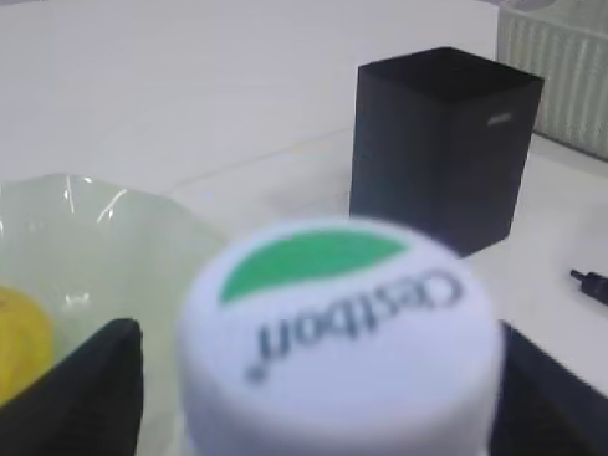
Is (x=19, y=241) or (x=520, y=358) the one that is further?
(x=19, y=241)

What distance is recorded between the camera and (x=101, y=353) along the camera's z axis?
0.332ft

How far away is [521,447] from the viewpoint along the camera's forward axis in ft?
0.318

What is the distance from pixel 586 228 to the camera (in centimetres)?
39.2

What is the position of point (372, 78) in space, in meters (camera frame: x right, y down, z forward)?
(0.037, -0.082, 0.332)

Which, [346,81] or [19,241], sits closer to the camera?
[19,241]

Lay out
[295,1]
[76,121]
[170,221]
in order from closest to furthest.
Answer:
[170,221] → [76,121] → [295,1]

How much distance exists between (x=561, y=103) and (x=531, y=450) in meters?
0.425

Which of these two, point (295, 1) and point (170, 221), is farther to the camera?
point (295, 1)

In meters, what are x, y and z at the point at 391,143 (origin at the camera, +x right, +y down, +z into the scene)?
(0.048, -0.046, 0.334)

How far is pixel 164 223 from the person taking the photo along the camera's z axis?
0.304 meters

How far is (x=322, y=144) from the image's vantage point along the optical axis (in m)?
0.490

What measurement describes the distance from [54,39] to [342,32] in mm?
344

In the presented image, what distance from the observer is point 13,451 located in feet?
0.247

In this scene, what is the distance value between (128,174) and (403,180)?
21.3cm

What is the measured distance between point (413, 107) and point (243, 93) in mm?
298

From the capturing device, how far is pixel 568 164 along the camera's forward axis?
1.518 feet

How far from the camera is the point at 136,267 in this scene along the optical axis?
1.017 ft

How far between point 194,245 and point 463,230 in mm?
154

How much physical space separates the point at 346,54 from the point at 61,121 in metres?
0.318

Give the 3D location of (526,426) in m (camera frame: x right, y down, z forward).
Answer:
(0.033, 0.030, 0.095)

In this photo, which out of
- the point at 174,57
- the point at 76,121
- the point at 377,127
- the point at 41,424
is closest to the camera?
the point at 41,424

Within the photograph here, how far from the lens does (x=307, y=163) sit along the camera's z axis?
0.462 meters
